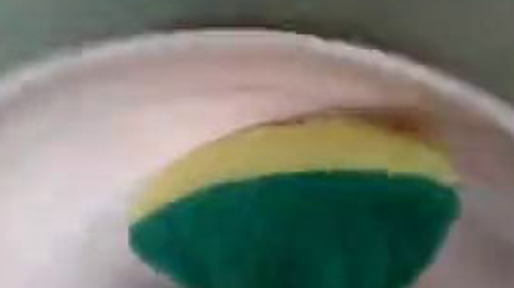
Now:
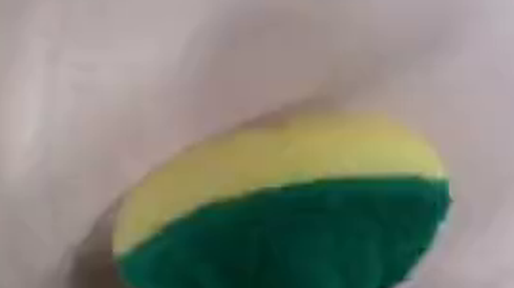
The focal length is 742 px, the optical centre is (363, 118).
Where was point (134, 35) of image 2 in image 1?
out of view
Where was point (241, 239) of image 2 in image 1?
moved
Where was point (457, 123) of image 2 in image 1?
out of view
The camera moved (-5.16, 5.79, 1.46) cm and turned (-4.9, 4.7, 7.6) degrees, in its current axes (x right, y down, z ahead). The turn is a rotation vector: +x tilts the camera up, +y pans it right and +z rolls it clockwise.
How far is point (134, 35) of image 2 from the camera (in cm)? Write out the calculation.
In image 1: out of view, so can't triangulate
Depth by eye ~ 14.6 cm
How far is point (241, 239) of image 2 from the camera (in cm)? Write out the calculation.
In image 1: it moved, so can't triangulate
Depth by eye ~ 14.2 cm
